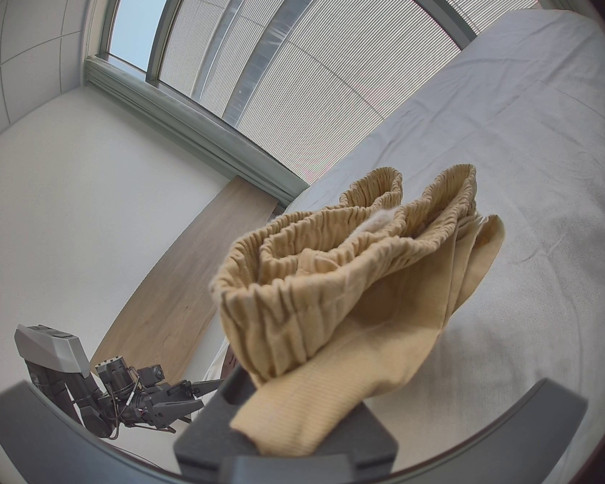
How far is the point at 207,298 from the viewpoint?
863 mm

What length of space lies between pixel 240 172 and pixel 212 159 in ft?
0.825

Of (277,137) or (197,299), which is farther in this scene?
(277,137)

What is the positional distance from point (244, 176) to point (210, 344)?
1139 mm

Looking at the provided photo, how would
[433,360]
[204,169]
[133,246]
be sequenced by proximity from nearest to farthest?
[433,360] → [133,246] → [204,169]

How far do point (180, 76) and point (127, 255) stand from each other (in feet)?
4.546

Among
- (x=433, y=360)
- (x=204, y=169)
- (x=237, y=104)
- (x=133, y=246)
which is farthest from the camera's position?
(x=204, y=169)

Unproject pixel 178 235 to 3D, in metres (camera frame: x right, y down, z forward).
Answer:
(-0.733, -0.035, 0.978)

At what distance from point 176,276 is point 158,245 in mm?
236

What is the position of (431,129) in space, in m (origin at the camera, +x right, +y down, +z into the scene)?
(0.381, -0.318, 0.437)

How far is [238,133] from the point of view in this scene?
4.037ft

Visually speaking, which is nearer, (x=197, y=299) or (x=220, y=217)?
(x=197, y=299)

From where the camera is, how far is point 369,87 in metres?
0.843

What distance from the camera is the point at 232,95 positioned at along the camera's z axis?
103.9 centimetres

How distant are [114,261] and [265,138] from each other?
48.09 inches

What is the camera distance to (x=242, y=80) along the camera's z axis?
0.949m

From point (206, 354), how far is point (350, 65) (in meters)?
1.664

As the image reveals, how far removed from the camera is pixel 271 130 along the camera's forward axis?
45.92 inches

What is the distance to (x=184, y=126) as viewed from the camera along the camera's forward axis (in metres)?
1.062

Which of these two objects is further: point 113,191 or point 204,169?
point 204,169

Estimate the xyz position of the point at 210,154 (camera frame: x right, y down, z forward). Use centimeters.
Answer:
(-67.4, -65.5, 122.1)

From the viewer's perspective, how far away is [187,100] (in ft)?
3.528

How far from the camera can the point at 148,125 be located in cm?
108.9
